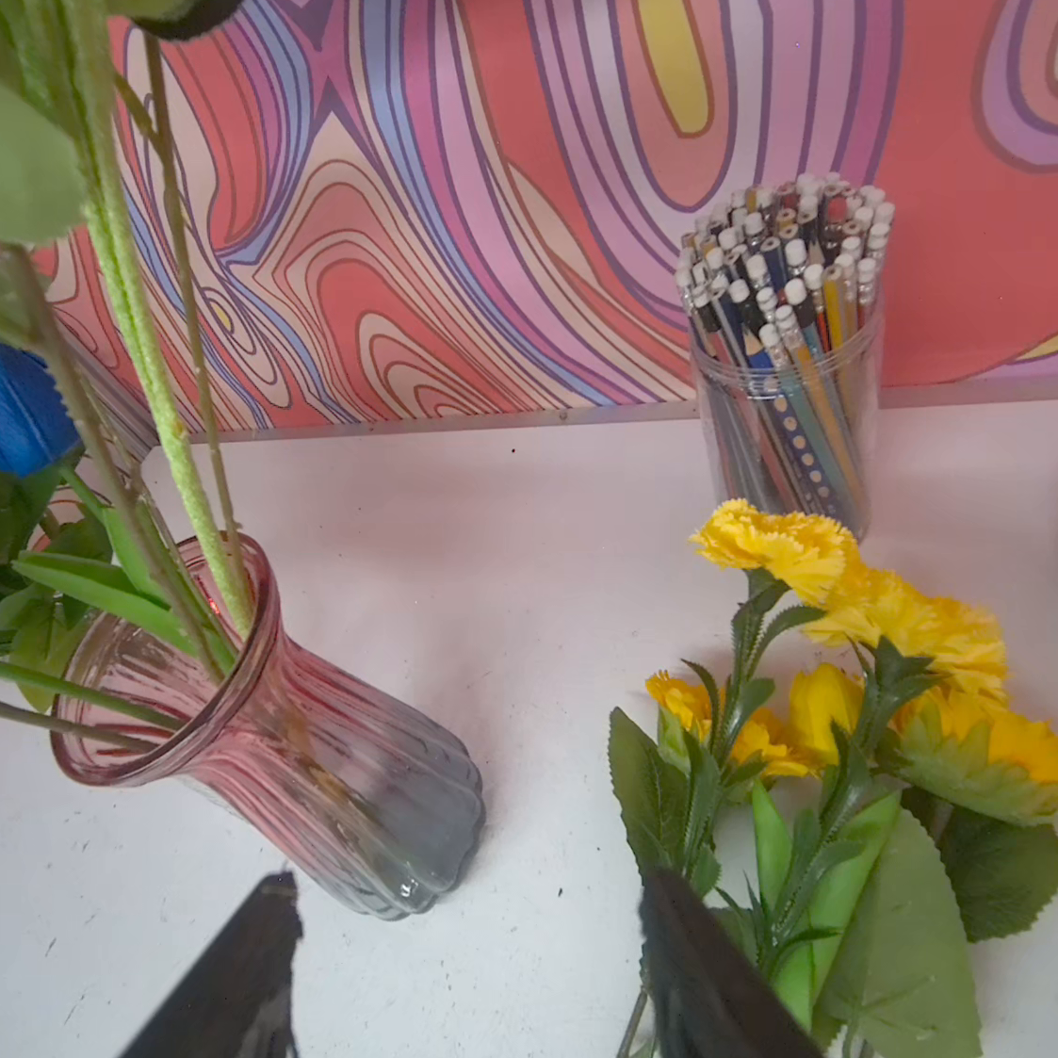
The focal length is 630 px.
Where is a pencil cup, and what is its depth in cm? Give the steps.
Location: (789, 417)
Edges: (700, 412), (874, 422)
Span in the image = sqrt((874 - 700)**2 + (422 - 412)**2) = 174 px
Actual span ~ 8.5 cm
Depth = focal length * actual span / span in the image = 630 * 8.5 / 174 = 30.8 cm
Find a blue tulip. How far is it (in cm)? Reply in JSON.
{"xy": [24, 430], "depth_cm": 22.8}
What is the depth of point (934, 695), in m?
0.265
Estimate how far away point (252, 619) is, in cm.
23.2
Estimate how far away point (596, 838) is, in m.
0.347
